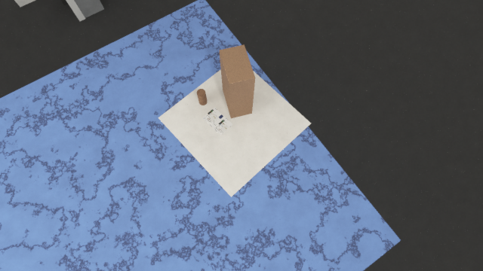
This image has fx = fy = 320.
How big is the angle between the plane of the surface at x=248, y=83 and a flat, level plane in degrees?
90°
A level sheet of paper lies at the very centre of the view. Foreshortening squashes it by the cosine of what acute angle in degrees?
22°
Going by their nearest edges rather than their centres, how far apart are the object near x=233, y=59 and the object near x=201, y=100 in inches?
2.3 inches
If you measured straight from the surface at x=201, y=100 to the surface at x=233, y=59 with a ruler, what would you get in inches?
8.4 inches
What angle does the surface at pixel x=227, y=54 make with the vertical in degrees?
90°
